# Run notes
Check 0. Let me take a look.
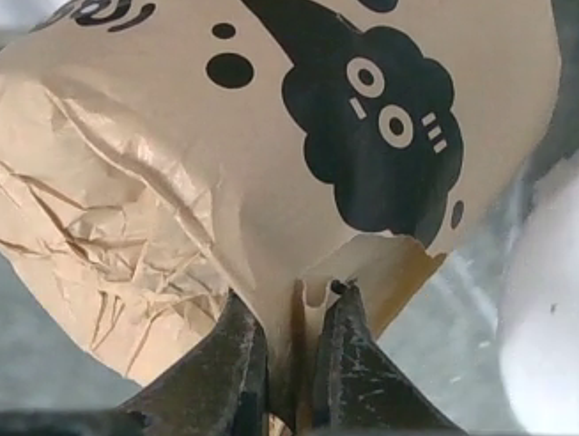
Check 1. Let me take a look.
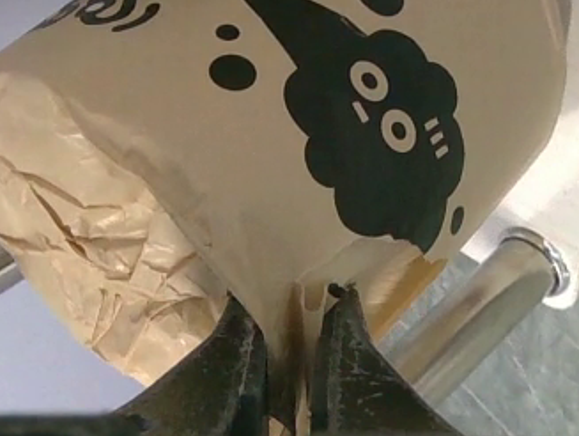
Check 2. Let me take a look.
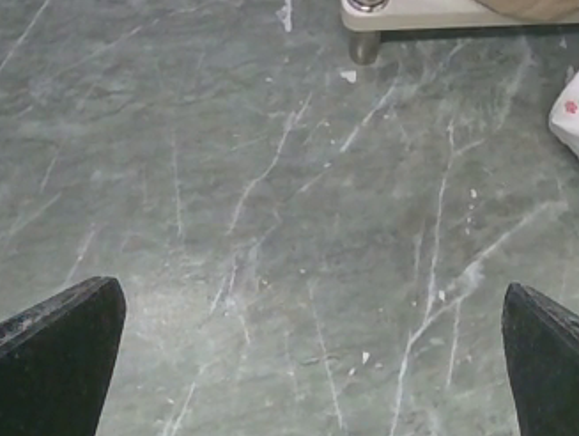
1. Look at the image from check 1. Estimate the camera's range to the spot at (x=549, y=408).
Roughly 42.8 cm.
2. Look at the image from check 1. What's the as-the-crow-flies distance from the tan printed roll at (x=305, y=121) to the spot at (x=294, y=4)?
That's roughly 2.4 cm.
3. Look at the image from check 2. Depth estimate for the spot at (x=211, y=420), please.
About 43.5 cm from the camera.
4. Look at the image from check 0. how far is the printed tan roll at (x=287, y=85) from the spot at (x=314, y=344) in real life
It comes to 4.5 cm.
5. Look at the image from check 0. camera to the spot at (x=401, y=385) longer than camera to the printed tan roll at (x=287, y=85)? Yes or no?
No.
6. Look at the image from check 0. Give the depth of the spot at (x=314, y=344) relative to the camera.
Looks like 11.9 cm.
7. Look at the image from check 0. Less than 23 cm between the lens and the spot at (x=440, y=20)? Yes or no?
Yes.
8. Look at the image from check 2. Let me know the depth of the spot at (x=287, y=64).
The spot at (x=287, y=64) sits about 54.9 cm away.
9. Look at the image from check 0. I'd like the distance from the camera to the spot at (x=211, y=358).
It's roughly 9.8 cm from the lens.
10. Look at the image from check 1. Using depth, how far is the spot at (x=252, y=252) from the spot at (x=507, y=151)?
Roughly 7.1 cm.
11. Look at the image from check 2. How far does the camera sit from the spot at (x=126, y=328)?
The camera is 46.2 cm from the spot at (x=126, y=328).
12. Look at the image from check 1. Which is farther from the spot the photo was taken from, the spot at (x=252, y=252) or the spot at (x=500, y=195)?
That would be the spot at (x=500, y=195).
